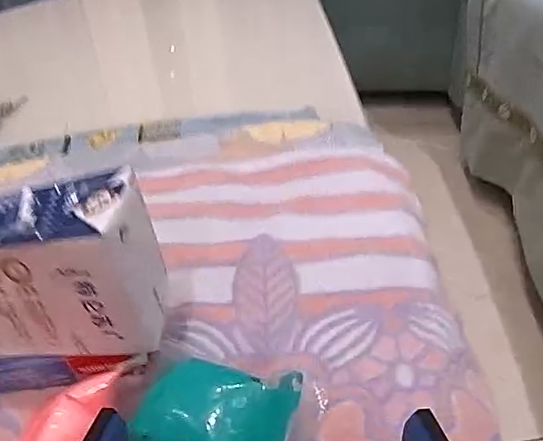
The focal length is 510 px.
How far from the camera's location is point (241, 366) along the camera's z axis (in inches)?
7.37

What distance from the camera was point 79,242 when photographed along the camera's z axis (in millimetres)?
146

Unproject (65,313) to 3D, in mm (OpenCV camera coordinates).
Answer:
(-70, 30, 163)

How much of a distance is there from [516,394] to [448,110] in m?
0.772

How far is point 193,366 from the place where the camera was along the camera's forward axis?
6.37 inches

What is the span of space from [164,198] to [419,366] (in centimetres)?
16.5

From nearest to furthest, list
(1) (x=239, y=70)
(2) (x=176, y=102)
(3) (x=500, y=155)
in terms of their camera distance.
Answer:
(2) (x=176, y=102)
(1) (x=239, y=70)
(3) (x=500, y=155)

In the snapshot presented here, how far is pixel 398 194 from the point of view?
266 mm

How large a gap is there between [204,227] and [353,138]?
4.73 inches

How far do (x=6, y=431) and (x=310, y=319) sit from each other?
0.132 meters

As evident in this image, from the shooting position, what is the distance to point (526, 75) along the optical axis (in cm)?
67.9

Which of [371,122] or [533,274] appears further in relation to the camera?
[371,122]

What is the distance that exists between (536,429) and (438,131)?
2.382ft

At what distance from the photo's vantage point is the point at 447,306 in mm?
206

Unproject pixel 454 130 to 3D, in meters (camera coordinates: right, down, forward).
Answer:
(0.412, -0.214, 1.102)

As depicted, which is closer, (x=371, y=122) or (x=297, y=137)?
(x=297, y=137)

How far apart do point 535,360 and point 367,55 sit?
0.770 metres

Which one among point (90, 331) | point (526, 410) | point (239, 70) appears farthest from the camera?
point (526, 410)

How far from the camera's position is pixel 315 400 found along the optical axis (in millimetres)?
173

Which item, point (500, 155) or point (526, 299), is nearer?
point (526, 299)

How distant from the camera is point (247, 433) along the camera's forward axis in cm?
14.3

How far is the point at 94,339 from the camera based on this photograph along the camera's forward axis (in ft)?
0.557

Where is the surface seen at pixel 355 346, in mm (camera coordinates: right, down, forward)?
(32, 47, 189)
